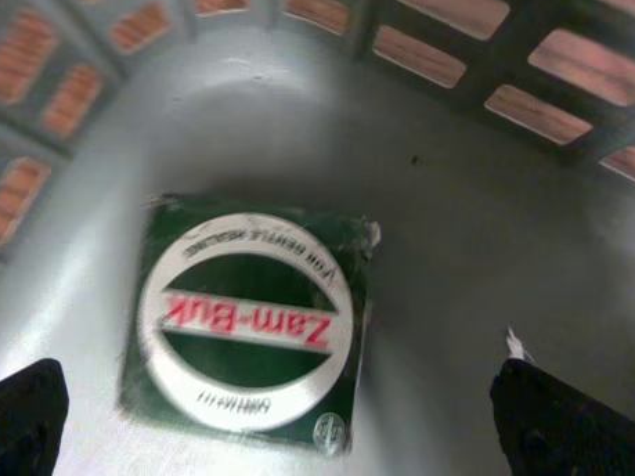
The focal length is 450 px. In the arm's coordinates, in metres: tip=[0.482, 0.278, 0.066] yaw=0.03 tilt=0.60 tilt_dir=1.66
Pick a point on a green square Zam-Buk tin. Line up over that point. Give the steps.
Green square Zam-Buk tin: pixel (245, 323)
Going straight down, the gripper lands at: (274, 372)
Gap right in the picture ≈ -0.008 m
Gap up in the picture ≈ 0.012 m
Picture right, in the arm's axes = (cos(yaw), sin(yaw)) = (cos(0.03), sin(0.03)) = (1.000, 0.030)
Picture up, in the arm's axes = (-sin(yaw), cos(yaw)) = (-0.030, 1.000)
Move = gap right · picture right + gap up · picture up = -0.008 · (1.000, 0.030) + 0.012 · (-0.030, 1.000) = (-0.008, 0.012) m
Goal = tip + move = (0.482, 0.278) + (-0.008, 0.012) = (0.474, 0.290) m
Length of the move = √((-0.008)² + 0.012²) = 0.014 m
Already lined up (within 0.02 m)? 0.014 < 0.02, so yes
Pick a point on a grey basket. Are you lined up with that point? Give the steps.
Grey basket: pixel (86, 271)
Going straight down, the gripper lands at: (274, 372)
Gap right in the picture ≈ -0.059 m
Gap up in the picture ≈ 0.026 m
Picture right, in the arm's axes = (cos(yaw), sin(yaw)) = (cos(0.03), sin(0.03)) = (1.000, 0.030)
Picture up, in the arm's axes = (-sin(yaw), cos(yaw)) = (-0.030, 1.000)
Move = gap right · picture right + gap up · picture up = -0.059 · (1.000, 0.030) + 0.026 · (-0.030, 1.000) = (-0.060, 0.024) m
Goal = tip + move = (0.482, 0.278) + (-0.060, 0.024) = (0.422, 0.302) m
Length of the move = √((-0.060)² + 0.024²) = 0.065 m
Lined up (within 0.02 m)? 0.065 ≥ 0.02, so no
